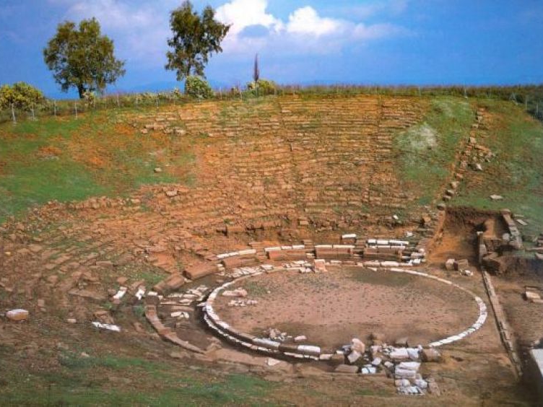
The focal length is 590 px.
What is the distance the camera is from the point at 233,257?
19417mm

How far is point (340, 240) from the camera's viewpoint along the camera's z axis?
68.6 feet

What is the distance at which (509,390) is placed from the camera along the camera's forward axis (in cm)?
1073

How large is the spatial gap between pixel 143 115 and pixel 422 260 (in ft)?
49.1

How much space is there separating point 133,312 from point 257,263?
5.49m

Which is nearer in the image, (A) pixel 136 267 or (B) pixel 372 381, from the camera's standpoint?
(B) pixel 372 381

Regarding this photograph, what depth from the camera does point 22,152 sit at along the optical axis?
22.5 meters

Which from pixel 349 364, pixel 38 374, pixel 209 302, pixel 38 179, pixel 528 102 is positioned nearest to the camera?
pixel 38 374

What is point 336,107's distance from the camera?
2973 cm

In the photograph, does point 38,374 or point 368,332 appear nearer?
point 38,374

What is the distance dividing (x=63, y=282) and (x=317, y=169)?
39.9 feet

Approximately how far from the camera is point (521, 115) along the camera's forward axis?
2925 centimetres

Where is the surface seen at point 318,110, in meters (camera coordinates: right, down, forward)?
(2.34, -4.60, 29.37)

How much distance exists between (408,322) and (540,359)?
3757 millimetres

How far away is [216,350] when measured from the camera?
12.8 meters

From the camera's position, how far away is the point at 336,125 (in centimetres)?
2770

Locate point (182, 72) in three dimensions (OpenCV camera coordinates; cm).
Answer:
(-603, -886, 4001)

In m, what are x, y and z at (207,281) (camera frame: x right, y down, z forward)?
(-1.91, 2.32, 17.70)

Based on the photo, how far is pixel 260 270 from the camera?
60.2 feet

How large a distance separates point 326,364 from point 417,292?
5.17 m

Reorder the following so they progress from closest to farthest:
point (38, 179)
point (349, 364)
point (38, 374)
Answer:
point (38, 374)
point (349, 364)
point (38, 179)

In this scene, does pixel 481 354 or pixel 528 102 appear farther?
pixel 528 102

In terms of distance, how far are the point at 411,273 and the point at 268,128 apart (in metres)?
11.9
